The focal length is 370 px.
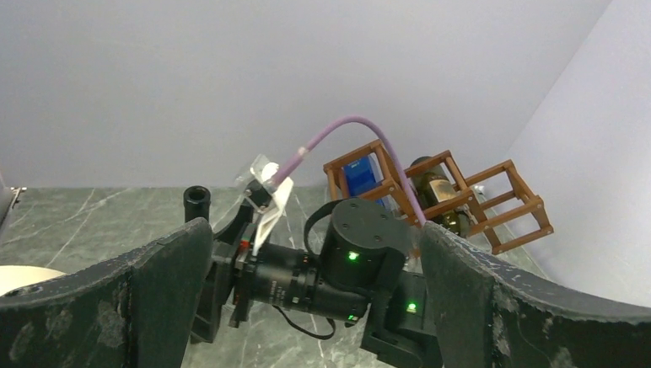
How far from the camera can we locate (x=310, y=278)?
0.330 m

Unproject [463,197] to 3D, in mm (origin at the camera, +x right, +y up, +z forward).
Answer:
(247, -24, 648)

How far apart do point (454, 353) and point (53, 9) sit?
27.52 inches

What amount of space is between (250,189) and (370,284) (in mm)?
130

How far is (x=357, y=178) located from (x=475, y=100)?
15.24 inches

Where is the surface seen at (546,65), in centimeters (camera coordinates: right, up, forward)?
(53.3, 28.7, 86.4)

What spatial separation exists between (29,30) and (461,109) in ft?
2.808

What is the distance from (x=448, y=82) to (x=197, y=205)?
0.648 meters

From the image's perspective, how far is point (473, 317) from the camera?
95 millimetres

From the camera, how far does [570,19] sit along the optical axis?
794mm

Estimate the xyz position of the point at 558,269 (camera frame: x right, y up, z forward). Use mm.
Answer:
(585, -216, 900)

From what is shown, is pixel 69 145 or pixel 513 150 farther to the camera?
pixel 513 150

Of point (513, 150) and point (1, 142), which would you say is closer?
point (1, 142)

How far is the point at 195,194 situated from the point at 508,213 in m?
0.580

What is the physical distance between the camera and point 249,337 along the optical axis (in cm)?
59.8

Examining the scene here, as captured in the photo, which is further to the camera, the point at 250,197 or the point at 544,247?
the point at 544,247

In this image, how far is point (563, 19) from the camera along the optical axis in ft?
2.591

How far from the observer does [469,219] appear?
2.289ft

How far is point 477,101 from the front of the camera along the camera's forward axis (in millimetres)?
884

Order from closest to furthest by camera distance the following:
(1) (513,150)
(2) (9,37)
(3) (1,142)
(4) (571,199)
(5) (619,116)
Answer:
(2) (9,37)
(3) (1,142)
(5) (619,116)
(4) (571,199)
(1) (513,150)

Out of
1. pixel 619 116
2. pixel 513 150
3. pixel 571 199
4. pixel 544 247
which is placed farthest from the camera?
pixel 513 150

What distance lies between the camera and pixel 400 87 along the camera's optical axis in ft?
2.620

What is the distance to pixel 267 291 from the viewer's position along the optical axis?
330mm
